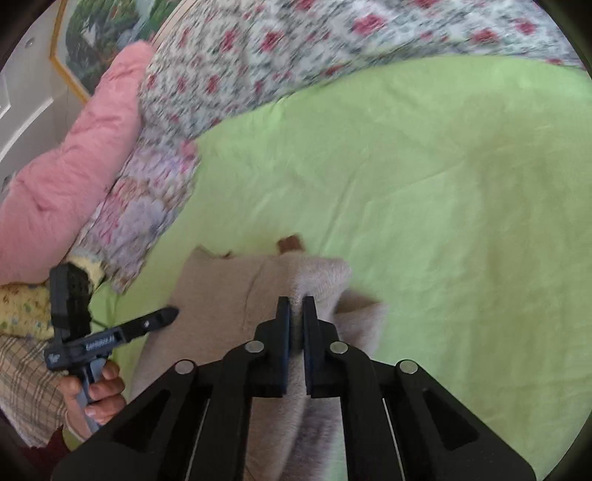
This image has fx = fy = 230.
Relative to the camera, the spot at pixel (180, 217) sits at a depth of 50.7 cm.
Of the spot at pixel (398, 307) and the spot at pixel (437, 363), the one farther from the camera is the spot at pixel (398, 307).
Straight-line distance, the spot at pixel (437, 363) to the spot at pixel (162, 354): 25.2 cm.
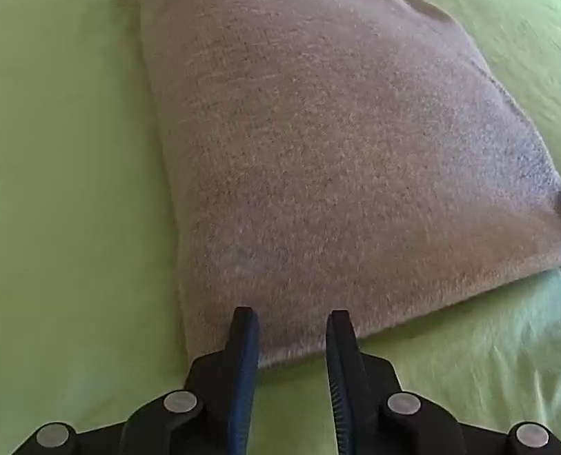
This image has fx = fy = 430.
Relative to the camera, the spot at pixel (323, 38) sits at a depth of 18.0 cm.
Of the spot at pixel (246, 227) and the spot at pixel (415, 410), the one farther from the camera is the spot at pixel (246, 227).
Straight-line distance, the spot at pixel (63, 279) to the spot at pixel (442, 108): 18.5 cm.
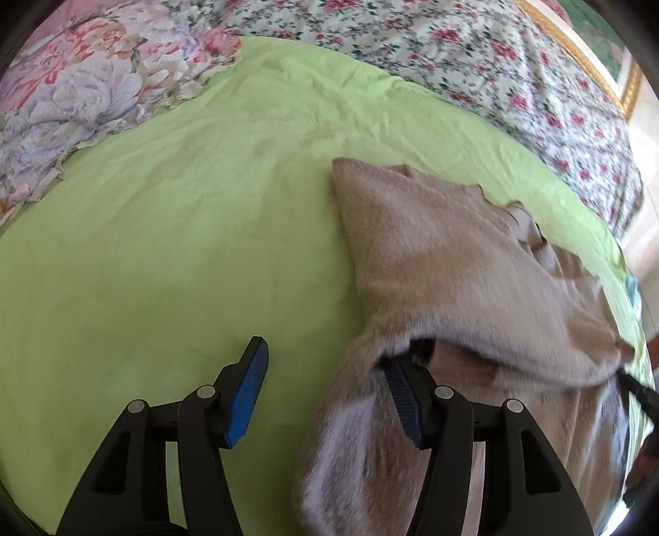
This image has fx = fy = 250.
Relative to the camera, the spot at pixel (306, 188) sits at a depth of 19.3 cm.
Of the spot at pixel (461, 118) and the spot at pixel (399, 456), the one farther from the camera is the spot at pixel (461, 118).
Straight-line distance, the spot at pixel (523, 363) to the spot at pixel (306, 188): 19.3 cm.
